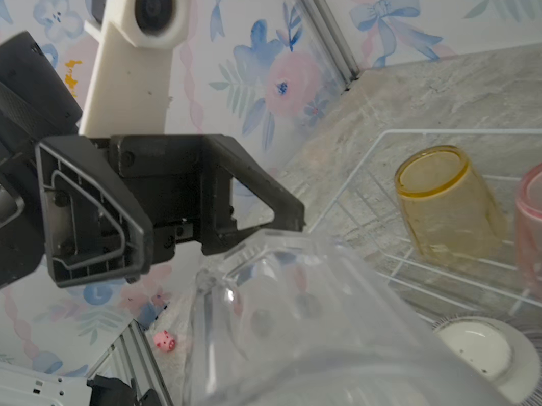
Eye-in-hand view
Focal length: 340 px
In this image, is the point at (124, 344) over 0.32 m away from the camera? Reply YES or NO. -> YES
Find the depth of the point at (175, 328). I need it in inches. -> 24.3 in
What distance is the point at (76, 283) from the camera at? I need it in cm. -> 12.5 cm
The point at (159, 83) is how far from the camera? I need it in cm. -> 18.0 cm
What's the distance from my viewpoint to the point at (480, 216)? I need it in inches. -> 15.1 in
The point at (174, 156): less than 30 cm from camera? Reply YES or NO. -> YES
